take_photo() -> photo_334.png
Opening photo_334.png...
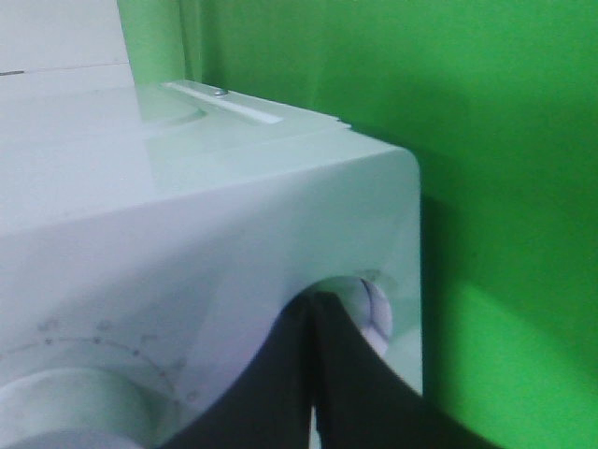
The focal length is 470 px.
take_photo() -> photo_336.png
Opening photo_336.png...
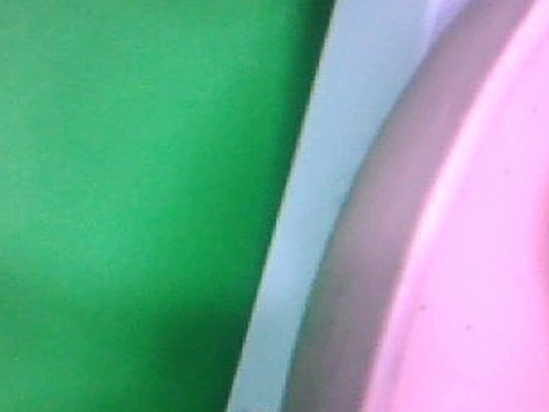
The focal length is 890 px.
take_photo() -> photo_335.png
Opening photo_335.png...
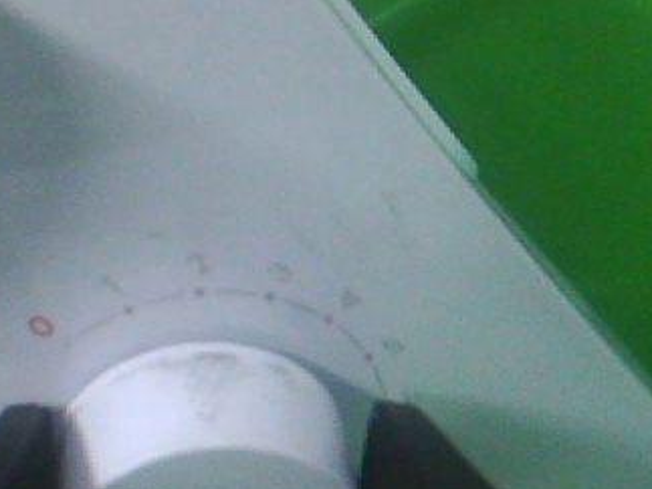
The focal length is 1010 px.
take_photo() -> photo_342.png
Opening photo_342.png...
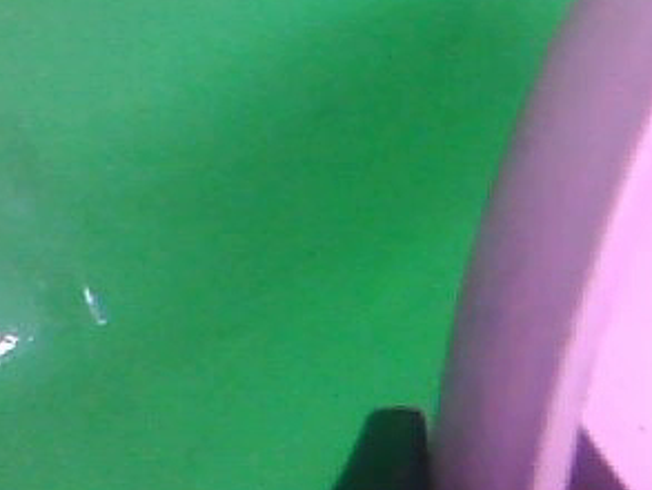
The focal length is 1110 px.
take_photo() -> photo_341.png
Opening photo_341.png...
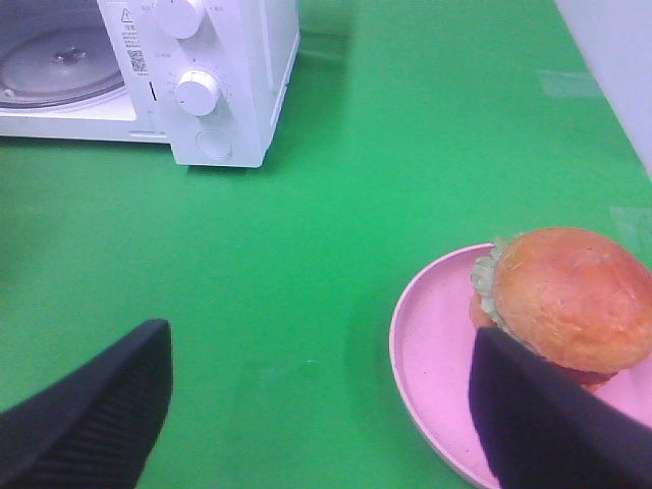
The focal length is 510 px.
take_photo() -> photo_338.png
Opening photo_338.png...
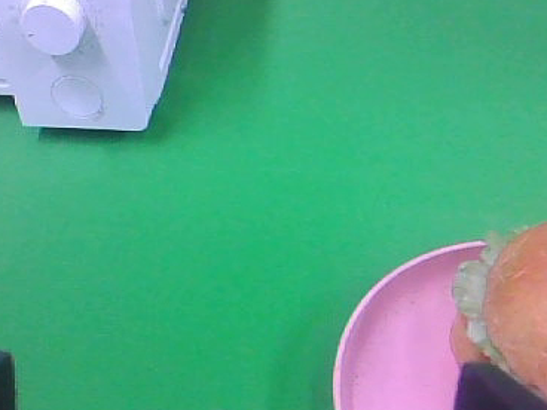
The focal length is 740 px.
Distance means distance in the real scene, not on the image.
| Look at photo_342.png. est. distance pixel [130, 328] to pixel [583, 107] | 21.5cm. |
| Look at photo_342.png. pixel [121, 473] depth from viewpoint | 30.3cm. |
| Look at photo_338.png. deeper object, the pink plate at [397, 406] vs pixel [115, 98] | Pixel [115, 98]. |
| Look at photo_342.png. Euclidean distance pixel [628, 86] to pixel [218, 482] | 25.0cm. |
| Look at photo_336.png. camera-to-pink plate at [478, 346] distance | 13.8cm. |
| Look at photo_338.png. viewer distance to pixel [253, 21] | 63.4cm. |
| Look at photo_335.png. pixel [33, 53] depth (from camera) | 9.4cm. |
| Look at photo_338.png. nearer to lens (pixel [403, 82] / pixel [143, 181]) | Pixel [143, 181]. |
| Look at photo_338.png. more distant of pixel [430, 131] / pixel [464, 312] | Pixel [430, 131]. |
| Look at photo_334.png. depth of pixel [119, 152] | 12.8cm. |
